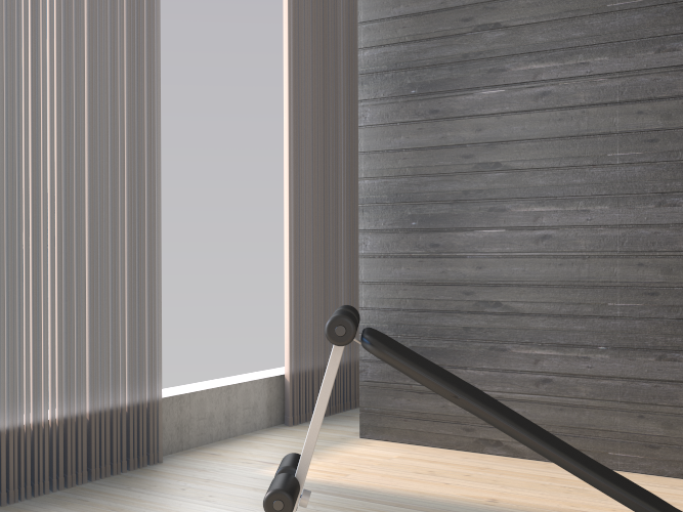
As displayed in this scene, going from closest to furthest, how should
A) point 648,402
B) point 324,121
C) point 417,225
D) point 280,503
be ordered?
point 280,503 < point 648,402 < point 417,225 < point 324,121

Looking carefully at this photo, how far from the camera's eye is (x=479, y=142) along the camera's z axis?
13.4 ft

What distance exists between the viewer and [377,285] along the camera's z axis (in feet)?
14.3

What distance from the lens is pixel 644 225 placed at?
145 inches

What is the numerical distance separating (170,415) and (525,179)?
1897mm

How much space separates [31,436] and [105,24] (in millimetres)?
1651

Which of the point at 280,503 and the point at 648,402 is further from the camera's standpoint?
the point at 648,402

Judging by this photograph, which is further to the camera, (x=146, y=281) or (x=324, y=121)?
(x=324, y=121)

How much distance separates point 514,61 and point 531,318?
1128 mm

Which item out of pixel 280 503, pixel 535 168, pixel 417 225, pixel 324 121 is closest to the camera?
pixel 280 503

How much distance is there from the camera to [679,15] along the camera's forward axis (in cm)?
359

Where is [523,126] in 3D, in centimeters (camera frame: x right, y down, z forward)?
(80, -57, 396)

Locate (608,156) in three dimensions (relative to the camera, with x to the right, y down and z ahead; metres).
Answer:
(1.11, -0.41, 3.75)

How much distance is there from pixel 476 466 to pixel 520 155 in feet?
4.44

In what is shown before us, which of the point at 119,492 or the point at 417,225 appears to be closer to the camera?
the point at 119,492

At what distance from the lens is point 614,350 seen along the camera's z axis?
3.74 meters

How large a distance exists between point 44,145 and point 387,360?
5.78 ft

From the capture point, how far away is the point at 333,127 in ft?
16.6

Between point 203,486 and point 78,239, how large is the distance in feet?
3.55

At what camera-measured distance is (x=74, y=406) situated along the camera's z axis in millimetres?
3539

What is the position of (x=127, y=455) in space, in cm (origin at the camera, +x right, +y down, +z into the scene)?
(-90, 83, 381)

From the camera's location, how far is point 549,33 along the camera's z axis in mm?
3888

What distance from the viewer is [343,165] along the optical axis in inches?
203
